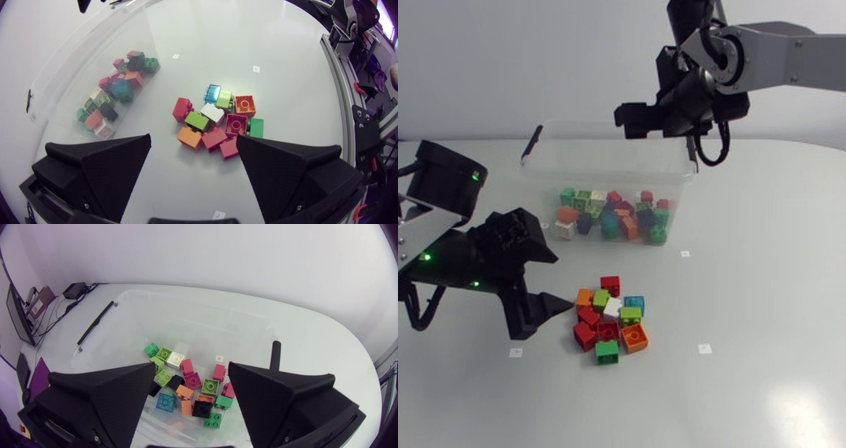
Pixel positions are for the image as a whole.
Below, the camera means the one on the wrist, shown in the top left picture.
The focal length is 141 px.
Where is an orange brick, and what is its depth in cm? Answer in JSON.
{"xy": [188, 137], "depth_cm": 19.4}
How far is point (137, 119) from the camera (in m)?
0.26
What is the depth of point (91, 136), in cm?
19.9
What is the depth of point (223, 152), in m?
0.17
